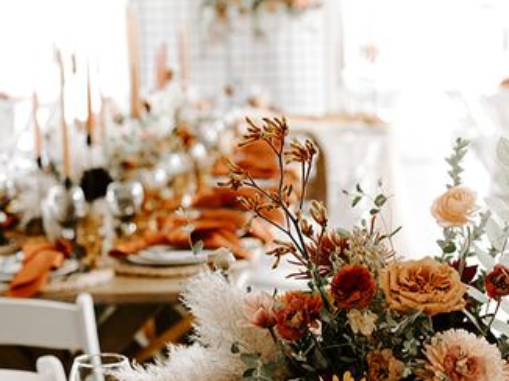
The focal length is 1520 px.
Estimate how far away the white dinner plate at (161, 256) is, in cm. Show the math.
Edge pixels: (125, 257), (207, 257)
Physical span ≈ 23.6 cm
Apparent span = 207 - 125 = 82 px
Depth = focal length * physical span / apparent span = 1520 * 23.6 / 82 = 437.5 cm
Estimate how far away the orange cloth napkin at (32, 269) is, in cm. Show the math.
Edge pixels: (49, 242), (26, 297)
Physical span ≈ 16.3 cm
Apparent span = sqrt((49 - 26)^2 + (297 - 242)^2) = 60 px
Depth = focal length * physical span / apparent span = 1520 * 16.3 / 60 = 412.9 cm
